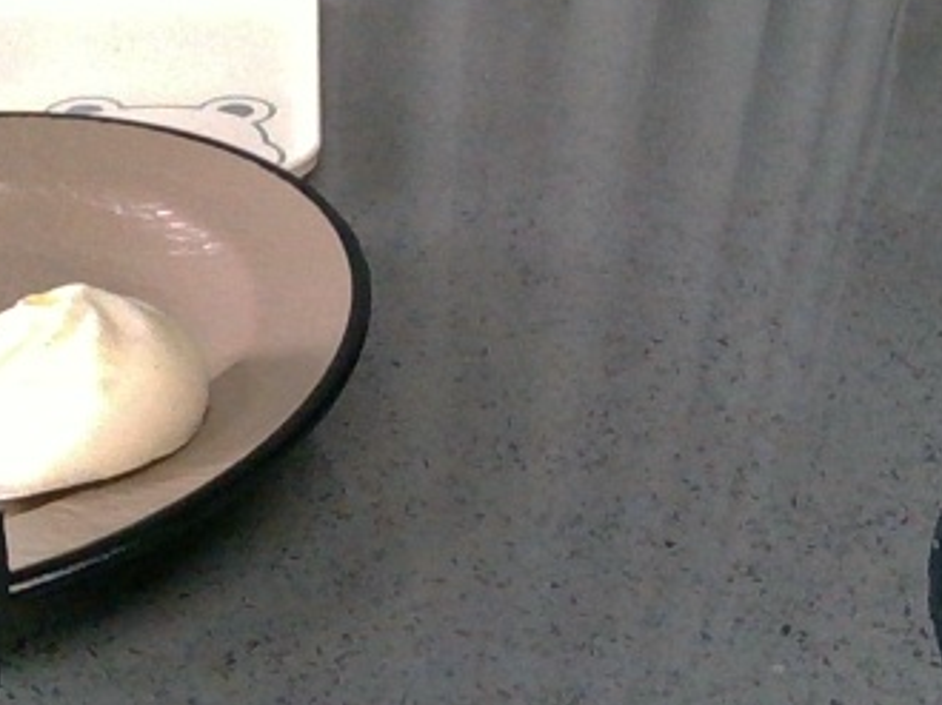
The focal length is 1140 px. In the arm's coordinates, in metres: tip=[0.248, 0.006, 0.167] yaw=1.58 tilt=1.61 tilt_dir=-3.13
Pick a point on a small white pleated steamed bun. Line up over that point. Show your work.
Small white pleated steamed bun: pixel (69, 389)
Going straight down, the gripper lands: below the picture
Gap right in the picture ≈ -0.066 m
Gap up in the picture ≈ 0.116 m
Picture right, in the arm's axes = (cos(yaw), sin(yaw)) = (cos(1.58), sin(1.58)) = (-0.009, 1.000)
Picture up, in the arm's axes = (-sin(yaw), cos(yaw)) = (-1.000, -0.009)
Move = gap right · picture right + gap up · picture up = -0.066 · (-0.009, 1.000) + 0.116 · (-1.000, -0.009) = (-0.115, -0.067) m
Goal = tip + move = (0.248, 0.006) + (-0.115, -0.067) = (0.133, -0.061) m
Length of the move = √((-0.115)² + (-0.067)²) = 0.133 m
Lined up before the move (within 0.02 m)? 0.133 ≥ 0.02, so no
